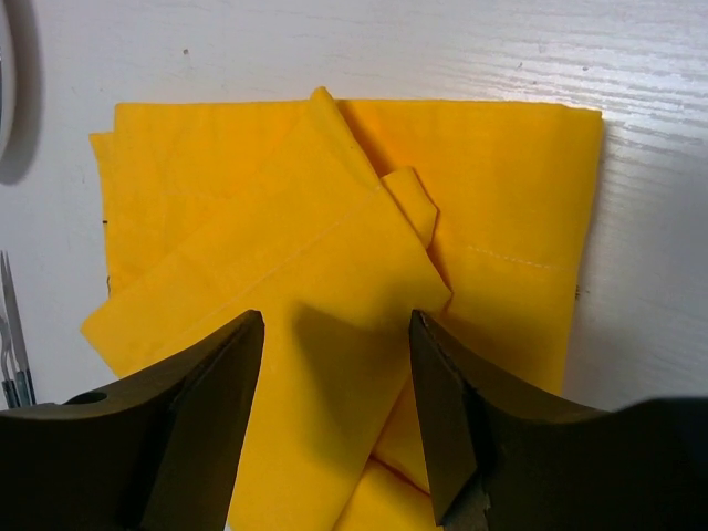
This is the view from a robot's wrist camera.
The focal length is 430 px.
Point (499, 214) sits thirteen centimetres from the camera.
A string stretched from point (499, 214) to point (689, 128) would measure five centimetres.
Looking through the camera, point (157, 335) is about twenty-three centimetres away.
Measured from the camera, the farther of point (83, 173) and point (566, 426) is point (83, 173).
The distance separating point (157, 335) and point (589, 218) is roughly twenty-one centimetres.
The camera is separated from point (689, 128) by eleven centimetres.
